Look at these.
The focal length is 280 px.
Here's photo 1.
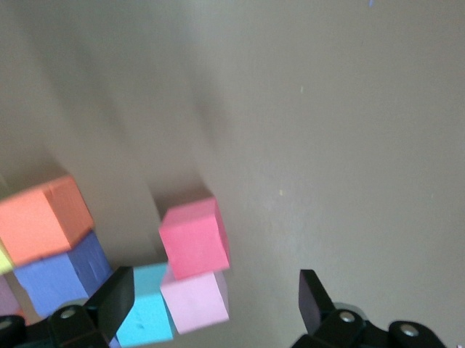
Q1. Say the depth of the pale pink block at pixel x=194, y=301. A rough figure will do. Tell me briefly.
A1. About 11 inches.

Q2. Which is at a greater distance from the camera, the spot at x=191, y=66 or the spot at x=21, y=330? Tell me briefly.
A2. The spot at x=191, y=66 is further.

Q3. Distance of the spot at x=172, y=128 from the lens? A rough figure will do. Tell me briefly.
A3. Somewhere near 12 inches.

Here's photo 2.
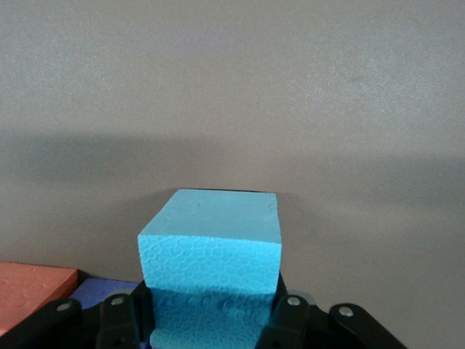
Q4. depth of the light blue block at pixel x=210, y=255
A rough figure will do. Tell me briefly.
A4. The depth is 5 inches.

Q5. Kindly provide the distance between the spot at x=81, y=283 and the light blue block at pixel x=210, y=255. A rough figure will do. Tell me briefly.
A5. The distance is about 5 inches.

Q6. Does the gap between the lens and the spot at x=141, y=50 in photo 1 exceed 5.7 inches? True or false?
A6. true

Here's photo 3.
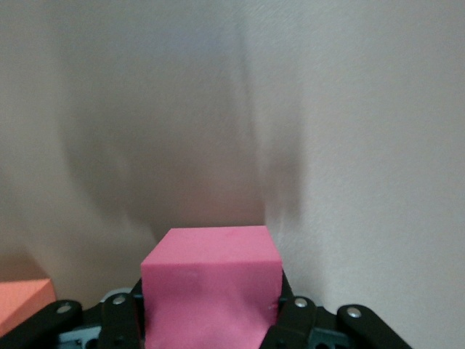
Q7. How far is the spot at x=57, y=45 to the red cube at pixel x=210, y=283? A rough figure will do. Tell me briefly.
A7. Somewhere around 6 inches.

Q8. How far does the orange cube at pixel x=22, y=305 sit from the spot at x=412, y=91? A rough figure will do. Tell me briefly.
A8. About 10 inches, straight-line.

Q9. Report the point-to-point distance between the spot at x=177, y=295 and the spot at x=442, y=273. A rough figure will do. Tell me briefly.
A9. It comes to 7 inches.

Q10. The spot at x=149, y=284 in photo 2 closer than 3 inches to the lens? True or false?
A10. false

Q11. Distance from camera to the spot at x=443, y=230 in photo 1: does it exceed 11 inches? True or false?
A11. true

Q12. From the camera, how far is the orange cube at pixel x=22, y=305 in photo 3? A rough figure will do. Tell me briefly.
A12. Depth: 7 inches.

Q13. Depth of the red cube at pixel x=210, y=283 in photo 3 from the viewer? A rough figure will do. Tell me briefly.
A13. About 5 inches from the camera.

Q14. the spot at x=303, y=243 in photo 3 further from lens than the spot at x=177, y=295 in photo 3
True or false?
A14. true

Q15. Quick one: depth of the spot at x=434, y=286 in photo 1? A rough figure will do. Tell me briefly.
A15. Roughly 15 inches.

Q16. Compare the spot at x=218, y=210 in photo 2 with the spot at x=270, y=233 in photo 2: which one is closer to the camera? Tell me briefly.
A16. The spot at x=270, y=233 in photo 2 is closer.

